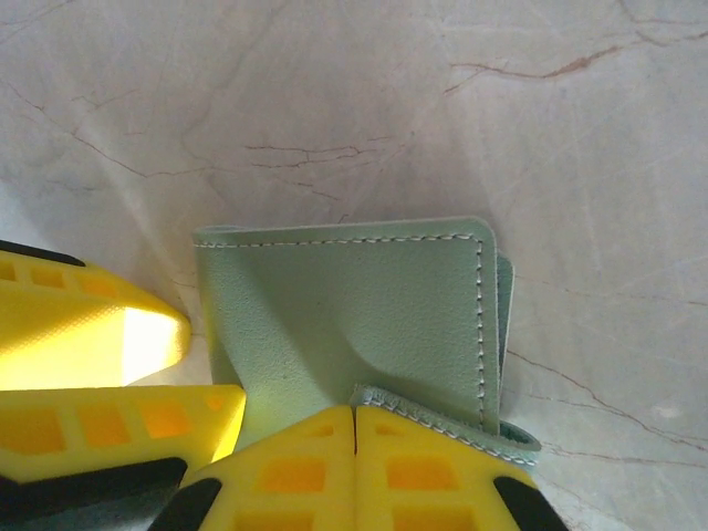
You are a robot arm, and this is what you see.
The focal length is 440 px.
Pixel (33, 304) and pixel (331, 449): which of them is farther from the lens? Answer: From the camera's viewpoint, the farther of pixel (33, 304) and pixel (331, 449) is pixel (33, 304).
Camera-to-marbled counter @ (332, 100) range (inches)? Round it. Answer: In camera coordinates, the marbled counter @ (332, 100) has a depth of 4 inches.
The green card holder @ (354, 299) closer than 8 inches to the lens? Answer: yes
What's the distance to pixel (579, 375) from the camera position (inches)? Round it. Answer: The camera sees pixel (579, 375) at a depth of 4 inches.
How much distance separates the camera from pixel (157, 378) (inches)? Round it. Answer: The estimated depth of pixel (157, 378) from the camera is 6 inches.
